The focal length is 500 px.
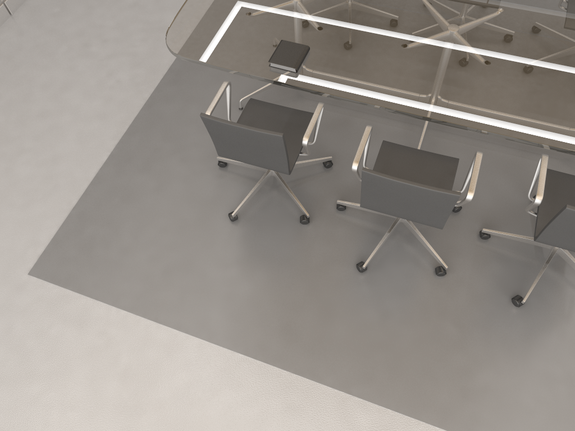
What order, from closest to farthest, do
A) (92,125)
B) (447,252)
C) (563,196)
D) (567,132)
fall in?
1. (567,132)
2. (563,196)
3. (447,252)
4. (92,125)

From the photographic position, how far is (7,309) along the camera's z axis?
2769mm

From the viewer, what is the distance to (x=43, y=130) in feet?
11.3

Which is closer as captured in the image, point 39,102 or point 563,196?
point 563,196

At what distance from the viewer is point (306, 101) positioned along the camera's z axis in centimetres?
344

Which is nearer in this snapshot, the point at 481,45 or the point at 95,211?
the point at 481,45

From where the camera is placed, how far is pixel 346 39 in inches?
106

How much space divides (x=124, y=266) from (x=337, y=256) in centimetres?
122

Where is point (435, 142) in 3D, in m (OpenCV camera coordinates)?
(0.95, -0.47, 3.20)

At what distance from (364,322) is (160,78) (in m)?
2.30

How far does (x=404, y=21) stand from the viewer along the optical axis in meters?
2.73

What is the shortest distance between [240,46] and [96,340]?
69.2 inches

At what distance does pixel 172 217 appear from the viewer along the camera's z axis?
9.89 feet

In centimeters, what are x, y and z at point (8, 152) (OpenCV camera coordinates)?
(-188, -42, 335)

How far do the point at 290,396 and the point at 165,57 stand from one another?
263 centimetres

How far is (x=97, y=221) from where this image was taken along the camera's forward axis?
119 inches

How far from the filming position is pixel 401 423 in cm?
236

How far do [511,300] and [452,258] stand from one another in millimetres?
365

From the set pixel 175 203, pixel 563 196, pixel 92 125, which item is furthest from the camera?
pixel 92 125

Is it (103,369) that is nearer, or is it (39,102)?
(103,369)

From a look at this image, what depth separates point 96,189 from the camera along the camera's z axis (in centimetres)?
315

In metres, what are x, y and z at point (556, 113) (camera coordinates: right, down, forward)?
(1.27, -0.48, 2.35)

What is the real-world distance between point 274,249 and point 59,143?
5.56 ft
